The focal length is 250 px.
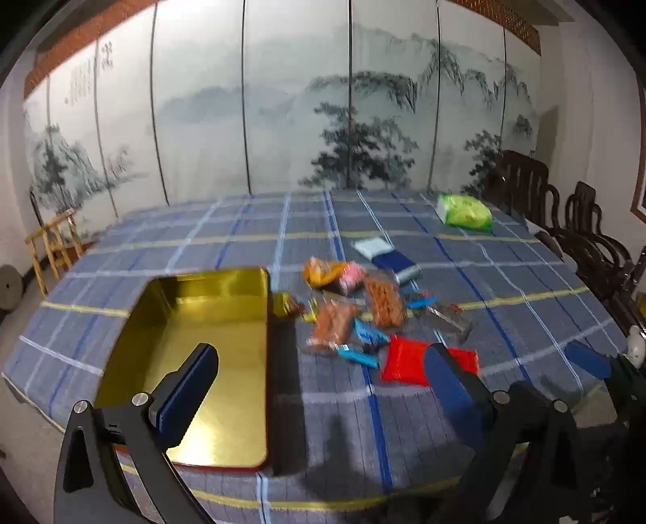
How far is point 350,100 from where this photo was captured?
0.945 m

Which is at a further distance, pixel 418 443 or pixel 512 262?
pixel 512 262

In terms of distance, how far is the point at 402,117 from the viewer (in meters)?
1.018

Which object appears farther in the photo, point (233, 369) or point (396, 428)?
point (233, 369)

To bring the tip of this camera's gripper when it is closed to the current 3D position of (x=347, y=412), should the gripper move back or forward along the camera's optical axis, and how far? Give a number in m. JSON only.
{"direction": "forward", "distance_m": 0.076}

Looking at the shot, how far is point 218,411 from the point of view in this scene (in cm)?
20.0

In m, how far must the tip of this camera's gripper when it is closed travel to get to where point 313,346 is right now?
0.135

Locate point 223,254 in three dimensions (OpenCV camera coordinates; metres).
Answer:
(-0.179, -0.036, 0.430)

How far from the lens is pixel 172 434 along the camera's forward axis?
0.201ft

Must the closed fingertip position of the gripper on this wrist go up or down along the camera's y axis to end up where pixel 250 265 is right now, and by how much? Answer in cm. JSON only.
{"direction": "up", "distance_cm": 4.9}

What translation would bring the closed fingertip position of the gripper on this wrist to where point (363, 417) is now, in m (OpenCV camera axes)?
(0.039, 0.099, 0.071)

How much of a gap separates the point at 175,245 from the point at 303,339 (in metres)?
0.373

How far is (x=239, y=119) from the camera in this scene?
3.184ft

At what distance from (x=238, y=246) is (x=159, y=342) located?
240mm

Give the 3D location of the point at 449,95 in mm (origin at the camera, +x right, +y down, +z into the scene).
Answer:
(688, -963, 950)

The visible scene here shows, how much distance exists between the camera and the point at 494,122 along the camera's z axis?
1.021m

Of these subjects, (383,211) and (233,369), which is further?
(383,211)

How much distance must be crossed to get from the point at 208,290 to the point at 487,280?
17.74 inches

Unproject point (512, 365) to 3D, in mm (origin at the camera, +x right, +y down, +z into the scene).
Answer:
(239, 115, 228)

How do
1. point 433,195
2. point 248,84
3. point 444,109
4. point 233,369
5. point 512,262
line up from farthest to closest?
point 444,109 > point 248,84 > point 433,195 > point 512,262 > point 233,369

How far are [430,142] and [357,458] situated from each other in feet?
4.603

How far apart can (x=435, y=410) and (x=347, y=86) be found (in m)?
1.222

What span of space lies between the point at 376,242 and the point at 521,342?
0.297 meters

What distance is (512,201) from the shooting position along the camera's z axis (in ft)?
3.817

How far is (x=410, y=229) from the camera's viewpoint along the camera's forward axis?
0.517m

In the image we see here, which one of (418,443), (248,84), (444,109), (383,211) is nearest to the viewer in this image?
(418,443)

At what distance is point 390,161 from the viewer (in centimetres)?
115.5
